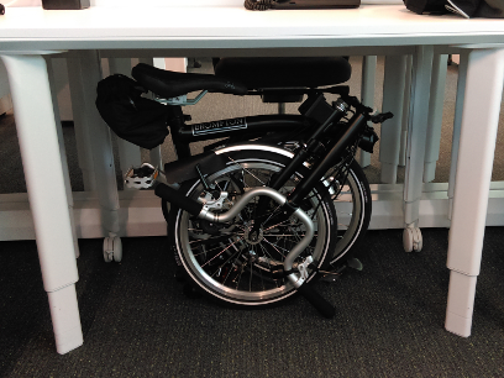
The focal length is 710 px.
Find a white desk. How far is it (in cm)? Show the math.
Location: (239, 40)
Edges: (16, 109), (495, 99)
Apparent span = sqrt((495 - 16)^2 + (109 - 99)^2) = 479 px
Actual span: about 103.7 cm
Depth = focal length * actual span / apparent span = 710 * 103.7 / 479 = 153.7 cm
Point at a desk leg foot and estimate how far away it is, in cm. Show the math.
Location: (66, 319)
Edges: (62, 288), (68, 351)
Apparent span = sqrt((68 - 62)^2 + (351 - 288)^2) = 63 px
Actual span: about 15.1 cm
Depth = focal length * actual span / apparent span = 710 * 15.1 / 63 = 170.2 cm
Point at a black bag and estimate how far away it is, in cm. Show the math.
Location: (131, 111)
Edges: (99, 82), (162, 141)
Apparent span = sqrt((162 - 99)^2 + (141 - 82)^2) = 86 px
Actual span: about 21.6 cm
Depth = focal length * actual span / apparent span = 710 * 21.6 / 86 = 178.3 cm
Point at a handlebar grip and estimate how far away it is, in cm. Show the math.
Location: (177, 199)
Edges: (156, 187), (200, 210)
Apparent span = sqrt((200 - 156)^2 + (210 - 187)^2) = 50 px
Actual span: about 12.6 cm
Depth = focal length * actual span / apparent span = 710 * 12.6 / 50 = 178.9 cm
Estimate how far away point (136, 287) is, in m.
2.006
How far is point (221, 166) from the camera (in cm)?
177.5
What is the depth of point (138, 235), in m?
2.250
